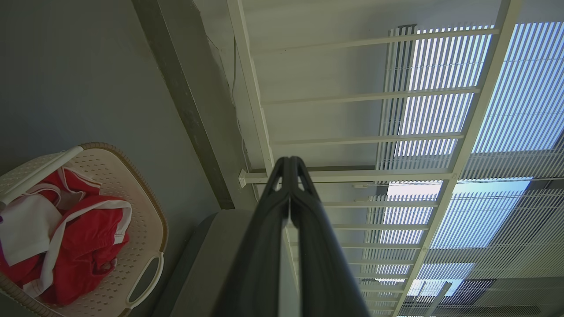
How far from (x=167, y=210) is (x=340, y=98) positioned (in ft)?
2.282

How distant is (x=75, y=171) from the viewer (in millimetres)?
371

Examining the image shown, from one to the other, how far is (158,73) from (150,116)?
14.2 centimetres

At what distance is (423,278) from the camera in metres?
1.639

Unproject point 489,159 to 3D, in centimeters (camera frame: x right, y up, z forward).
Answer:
(106.5, -3.8, 105.7)

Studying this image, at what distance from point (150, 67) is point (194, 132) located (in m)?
0.248

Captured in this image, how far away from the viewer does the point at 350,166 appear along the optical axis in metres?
1.189

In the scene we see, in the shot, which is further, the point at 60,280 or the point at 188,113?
the point at 188,113

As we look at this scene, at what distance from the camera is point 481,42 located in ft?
2.404

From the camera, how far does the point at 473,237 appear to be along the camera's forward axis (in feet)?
4.367

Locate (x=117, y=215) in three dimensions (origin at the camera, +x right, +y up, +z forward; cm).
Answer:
(-29.5, -11.5, 38.1)

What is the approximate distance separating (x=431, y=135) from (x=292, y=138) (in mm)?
634

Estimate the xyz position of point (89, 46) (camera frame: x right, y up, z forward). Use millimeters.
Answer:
(-416, 229, 447)

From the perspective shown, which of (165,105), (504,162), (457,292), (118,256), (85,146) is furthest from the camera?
(457,292)

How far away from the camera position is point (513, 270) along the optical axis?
148.3 centimetres

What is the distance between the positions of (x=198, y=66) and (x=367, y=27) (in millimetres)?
656

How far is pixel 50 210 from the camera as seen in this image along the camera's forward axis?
0.330 meters

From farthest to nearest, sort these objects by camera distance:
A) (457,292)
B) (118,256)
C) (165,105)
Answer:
(457,292), (165,105), (118,256)

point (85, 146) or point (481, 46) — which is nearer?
point (85, 146)

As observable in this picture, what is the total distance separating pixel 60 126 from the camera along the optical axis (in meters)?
0.389

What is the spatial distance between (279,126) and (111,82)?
75.6 centimetres

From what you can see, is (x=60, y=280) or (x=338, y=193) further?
(x=338, y=193)

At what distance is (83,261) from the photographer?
352 mm
